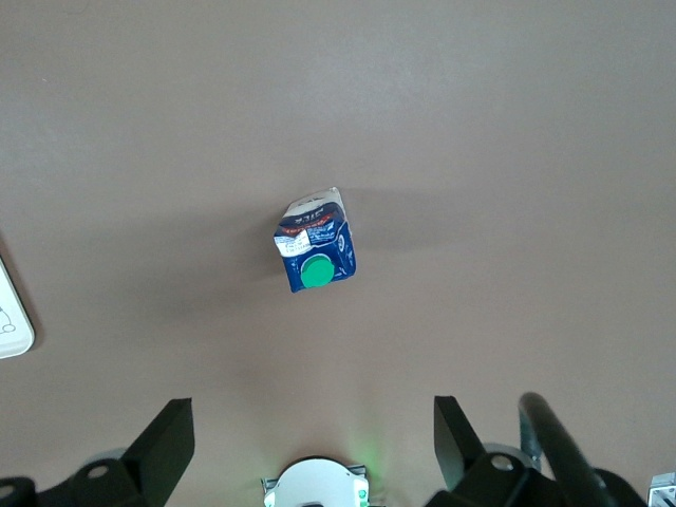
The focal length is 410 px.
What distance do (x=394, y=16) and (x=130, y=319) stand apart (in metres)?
0.58

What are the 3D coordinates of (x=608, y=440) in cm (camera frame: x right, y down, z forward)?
(49.1, 34.0, 74.0)

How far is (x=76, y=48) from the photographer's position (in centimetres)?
52.2

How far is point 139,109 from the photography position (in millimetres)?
546

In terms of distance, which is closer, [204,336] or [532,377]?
[204,336]

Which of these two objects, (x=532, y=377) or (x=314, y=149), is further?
(x=532, y=377)

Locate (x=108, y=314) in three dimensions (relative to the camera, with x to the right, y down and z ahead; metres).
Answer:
(-0.358, 0.091, 0.626)

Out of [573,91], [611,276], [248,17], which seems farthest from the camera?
[611,276]

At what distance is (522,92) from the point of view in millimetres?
563

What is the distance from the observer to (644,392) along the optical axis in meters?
0.71

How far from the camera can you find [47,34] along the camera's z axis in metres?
0.52

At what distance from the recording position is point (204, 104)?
1.799 ft

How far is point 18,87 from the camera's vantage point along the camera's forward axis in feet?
1.74

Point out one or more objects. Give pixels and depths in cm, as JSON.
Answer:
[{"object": "milk", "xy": [314, 254], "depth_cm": 41.1}]

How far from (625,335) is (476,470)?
28.82 inches

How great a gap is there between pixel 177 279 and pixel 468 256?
1.454ft

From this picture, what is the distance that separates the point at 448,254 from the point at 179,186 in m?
0.41

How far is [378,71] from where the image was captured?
547 millimetres
